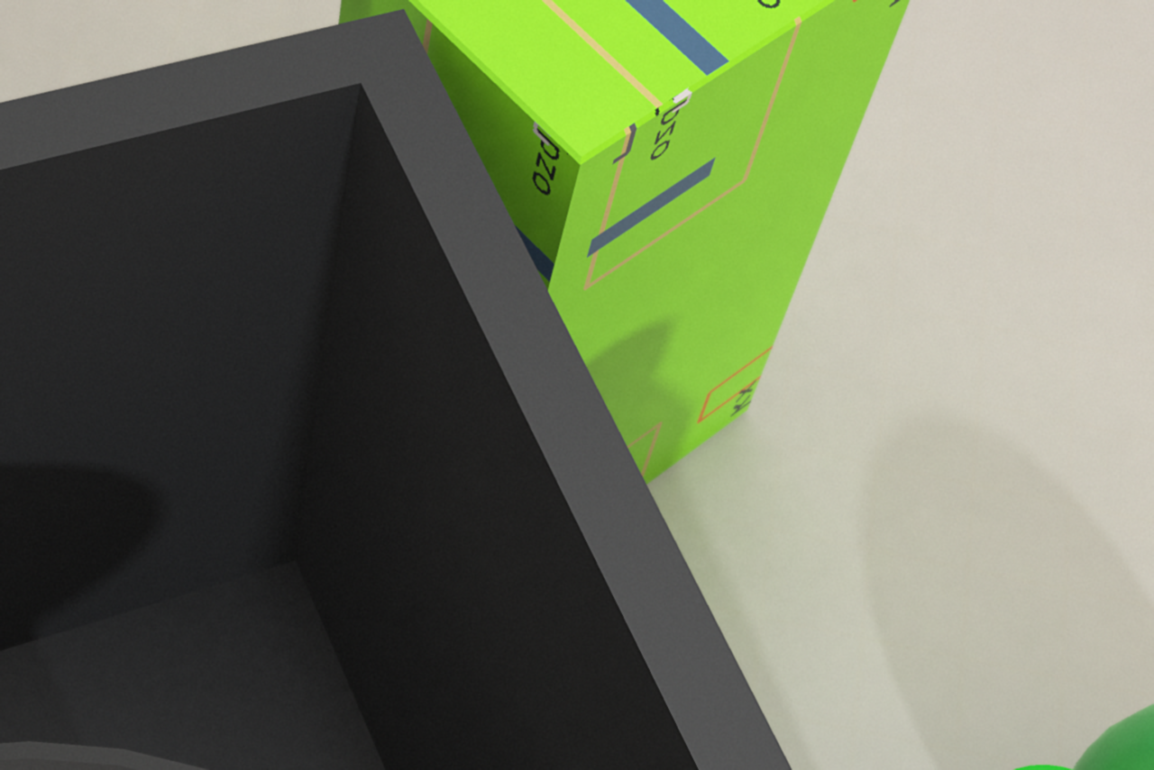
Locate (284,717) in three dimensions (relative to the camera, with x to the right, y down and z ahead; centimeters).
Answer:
(-6.3, 7.1, 55.3)

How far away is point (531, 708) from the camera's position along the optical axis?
0.44 metres

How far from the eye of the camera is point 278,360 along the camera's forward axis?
500mm

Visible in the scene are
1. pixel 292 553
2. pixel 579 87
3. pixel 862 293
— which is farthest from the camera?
pixel 862 293

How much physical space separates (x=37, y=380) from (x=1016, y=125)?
31.0 cm

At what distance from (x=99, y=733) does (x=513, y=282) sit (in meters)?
0.18

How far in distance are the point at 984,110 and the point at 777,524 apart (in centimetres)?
14.6

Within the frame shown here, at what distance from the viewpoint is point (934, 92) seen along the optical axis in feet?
2.25

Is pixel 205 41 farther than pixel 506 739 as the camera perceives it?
Yes

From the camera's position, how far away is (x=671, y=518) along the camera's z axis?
599 millimetres

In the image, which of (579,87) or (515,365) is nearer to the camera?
(515,365)

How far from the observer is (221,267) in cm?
46.5

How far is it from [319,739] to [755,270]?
0.14 m

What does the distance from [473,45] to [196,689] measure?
0.18 metres

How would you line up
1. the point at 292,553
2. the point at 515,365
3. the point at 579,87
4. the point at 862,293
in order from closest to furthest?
the point at 515,365
the point at 579,87
the point at 292,553
the point at 862,293

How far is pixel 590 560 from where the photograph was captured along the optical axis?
39.5 cm

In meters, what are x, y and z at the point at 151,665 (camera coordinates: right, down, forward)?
(-0.092, 0.060, 0.555)

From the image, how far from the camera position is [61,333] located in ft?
1.51

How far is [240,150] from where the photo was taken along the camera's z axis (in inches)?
17.23

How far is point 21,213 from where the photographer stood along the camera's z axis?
0.43 metres

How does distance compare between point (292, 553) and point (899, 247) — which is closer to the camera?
point (292, 553)

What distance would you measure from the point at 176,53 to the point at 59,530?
0.571ft

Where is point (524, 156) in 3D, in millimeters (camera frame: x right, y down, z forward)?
(-9, -40, 450)
